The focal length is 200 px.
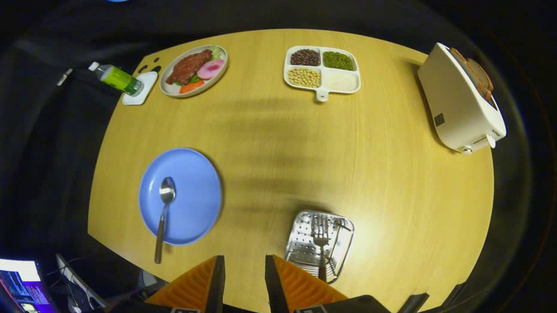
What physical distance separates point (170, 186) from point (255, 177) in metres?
0.178

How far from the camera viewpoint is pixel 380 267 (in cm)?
25.5

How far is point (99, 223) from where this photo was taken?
1.212 feet

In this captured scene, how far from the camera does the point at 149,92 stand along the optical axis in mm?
462

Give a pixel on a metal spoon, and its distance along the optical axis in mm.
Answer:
[164, 211], 328 mm

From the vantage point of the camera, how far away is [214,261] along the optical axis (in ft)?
0.371

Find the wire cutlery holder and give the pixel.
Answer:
(301, 241)

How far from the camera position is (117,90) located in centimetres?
69.7

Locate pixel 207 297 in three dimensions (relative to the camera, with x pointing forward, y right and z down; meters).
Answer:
(0.069, -0.033, 0.080)

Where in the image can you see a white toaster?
[461, 101]

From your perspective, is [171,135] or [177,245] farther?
[171,135]

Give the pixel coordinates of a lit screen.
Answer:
[21,283]

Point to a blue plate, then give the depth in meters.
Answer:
[192,190], 0.345 meters

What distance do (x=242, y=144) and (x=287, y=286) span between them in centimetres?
31.1

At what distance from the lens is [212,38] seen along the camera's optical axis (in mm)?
505

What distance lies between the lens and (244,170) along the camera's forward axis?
35.1 centimetres

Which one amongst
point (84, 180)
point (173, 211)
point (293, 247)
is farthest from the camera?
point (84, 180)

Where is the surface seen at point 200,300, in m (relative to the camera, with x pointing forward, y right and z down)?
(0.065, -0.035, 0.079)

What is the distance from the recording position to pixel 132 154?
1.334 feet

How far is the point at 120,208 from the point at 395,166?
625mm

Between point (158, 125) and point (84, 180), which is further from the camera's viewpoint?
point (84, 180)

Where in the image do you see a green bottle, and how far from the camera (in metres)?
[117,78], 0.375 metres

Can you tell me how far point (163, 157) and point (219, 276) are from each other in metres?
0.343
